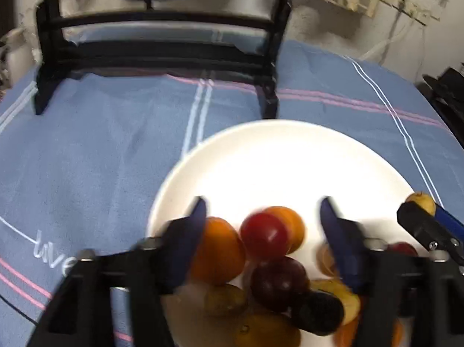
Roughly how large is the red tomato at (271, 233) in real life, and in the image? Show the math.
True span ≈ 3.0 cm
Edge pixels: (241, 239), (289, 231)
Span in the image = √((289 - 241)² + (239 - 231)²) = 49 px
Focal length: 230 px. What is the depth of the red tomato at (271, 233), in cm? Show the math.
Distance from the camera = focal length × true span / span in the image = 230 × 3.0 / 49 = 14.1 cm
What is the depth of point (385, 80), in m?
0.45
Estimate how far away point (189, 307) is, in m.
0.11
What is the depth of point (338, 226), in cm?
9.2
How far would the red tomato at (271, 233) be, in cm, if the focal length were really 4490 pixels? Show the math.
Distance from the camera = focal length × true span / span in the image = 4490 × 3.0 / 49 = 274.9 cm
